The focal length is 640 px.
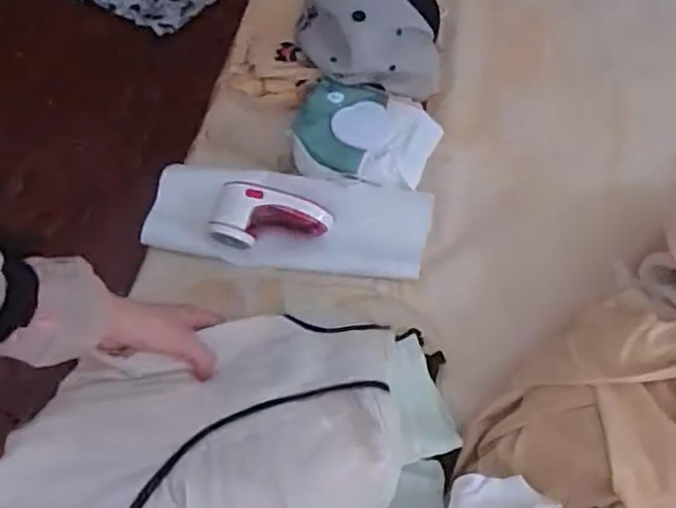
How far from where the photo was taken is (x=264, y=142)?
850 mm

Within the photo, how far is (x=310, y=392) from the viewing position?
0.605m

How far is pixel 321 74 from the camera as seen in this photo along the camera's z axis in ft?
2.769

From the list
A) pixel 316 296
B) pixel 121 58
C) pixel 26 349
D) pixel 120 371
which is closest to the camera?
pixel 26 349

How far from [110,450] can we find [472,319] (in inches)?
15.27

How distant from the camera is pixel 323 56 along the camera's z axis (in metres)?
0.829

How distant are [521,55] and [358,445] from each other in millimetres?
611

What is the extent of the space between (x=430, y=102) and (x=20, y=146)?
3.544 ft

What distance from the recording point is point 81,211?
1.487 meters

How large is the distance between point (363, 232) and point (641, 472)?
1.285 feet

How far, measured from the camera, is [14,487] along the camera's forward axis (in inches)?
20.28

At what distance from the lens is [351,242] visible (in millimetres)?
761

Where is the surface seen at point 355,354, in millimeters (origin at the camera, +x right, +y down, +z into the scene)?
(20, 99, 639)

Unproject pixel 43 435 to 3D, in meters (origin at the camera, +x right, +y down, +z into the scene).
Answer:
(-0.229, 0.143, 0.551)

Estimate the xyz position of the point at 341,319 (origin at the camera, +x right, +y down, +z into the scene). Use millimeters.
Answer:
(7, 72, 731)

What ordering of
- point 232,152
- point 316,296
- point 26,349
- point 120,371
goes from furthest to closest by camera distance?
point 232,152, point 316,296, point 120,371, point 26,349

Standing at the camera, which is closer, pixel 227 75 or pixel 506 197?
pixel 506 197

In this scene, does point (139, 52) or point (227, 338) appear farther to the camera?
point (139, 52)

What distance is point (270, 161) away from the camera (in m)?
0.834

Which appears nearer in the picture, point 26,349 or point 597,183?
point 26,349

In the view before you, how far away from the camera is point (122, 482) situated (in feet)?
1.745

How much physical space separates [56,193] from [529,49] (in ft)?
3.557

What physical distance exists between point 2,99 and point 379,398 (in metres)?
1.370
